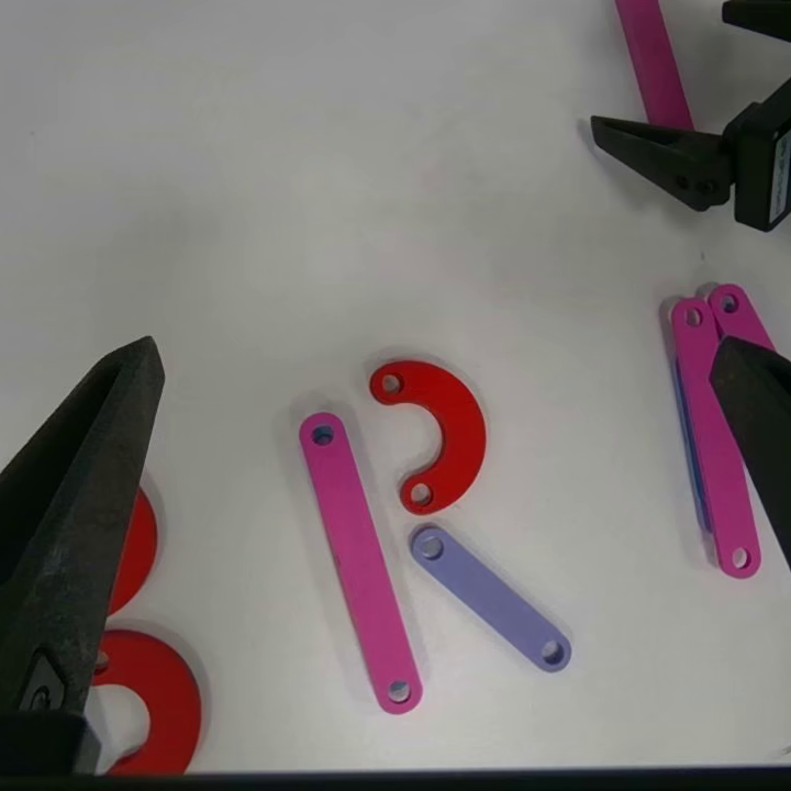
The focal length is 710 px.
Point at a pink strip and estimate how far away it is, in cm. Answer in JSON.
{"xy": [353, 539], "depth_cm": 30.2}
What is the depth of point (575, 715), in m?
0.315
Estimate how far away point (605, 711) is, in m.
0.317
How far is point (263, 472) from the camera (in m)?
0.309
